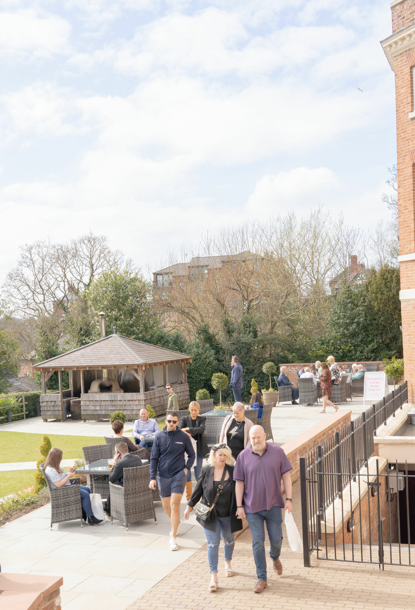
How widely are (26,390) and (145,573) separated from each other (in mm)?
37066

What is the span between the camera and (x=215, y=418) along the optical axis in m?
12.4

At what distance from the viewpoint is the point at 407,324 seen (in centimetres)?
1650

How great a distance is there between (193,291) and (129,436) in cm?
1625

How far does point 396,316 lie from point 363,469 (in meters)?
17.5

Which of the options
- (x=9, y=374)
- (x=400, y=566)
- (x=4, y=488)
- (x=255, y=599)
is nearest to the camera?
(x=255, y=599)

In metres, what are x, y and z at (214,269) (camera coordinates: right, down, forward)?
(0.42, -2.14, 32.31)

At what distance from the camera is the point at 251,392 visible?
23250 millimetres

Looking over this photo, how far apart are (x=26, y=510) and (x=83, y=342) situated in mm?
24650

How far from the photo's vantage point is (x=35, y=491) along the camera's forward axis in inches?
373

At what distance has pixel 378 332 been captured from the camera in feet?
88.2

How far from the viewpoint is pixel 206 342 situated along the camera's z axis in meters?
29.0

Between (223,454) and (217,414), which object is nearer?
(223,454)

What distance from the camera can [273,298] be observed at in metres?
31.0

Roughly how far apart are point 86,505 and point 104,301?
73.8 ft

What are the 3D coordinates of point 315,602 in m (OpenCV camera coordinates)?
(1.01, 2.78, 4.95)

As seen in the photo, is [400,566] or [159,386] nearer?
[400,566]

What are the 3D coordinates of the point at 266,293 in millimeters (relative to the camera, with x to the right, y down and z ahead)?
(3484, -695, 31219)

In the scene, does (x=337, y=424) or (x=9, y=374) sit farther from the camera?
(x=9, y=374)

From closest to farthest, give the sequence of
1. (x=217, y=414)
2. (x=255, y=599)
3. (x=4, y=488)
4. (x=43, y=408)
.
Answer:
(x=255, y=599) < (x=4, y=488) < (x=217, y=414) < (x=43, y=408)

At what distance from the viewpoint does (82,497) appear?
305 inches

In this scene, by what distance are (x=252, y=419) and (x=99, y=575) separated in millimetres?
6018

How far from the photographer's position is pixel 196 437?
8.66 m
